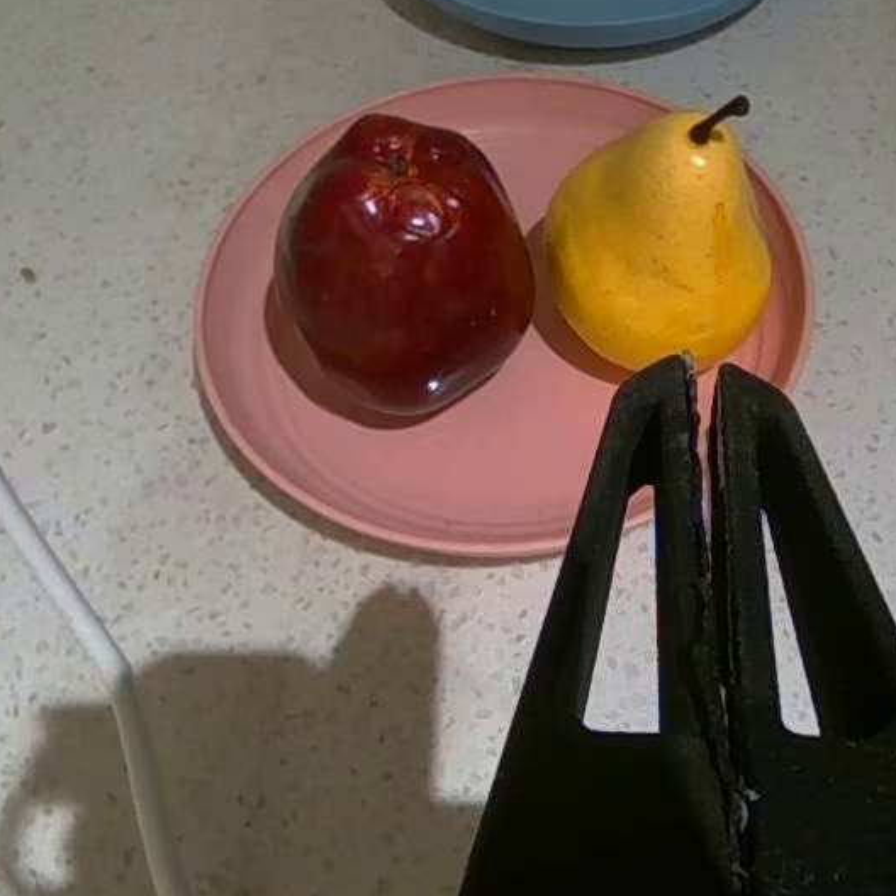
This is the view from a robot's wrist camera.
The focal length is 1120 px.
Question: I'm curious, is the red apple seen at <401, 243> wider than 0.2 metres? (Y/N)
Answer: N

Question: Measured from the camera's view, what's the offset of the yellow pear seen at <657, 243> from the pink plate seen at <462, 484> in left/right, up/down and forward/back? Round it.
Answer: right 0.06 metres, up 0.07 metres and back 0.03 metres

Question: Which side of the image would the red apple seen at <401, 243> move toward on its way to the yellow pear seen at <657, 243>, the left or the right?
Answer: right

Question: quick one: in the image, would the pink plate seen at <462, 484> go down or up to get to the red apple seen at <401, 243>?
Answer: up

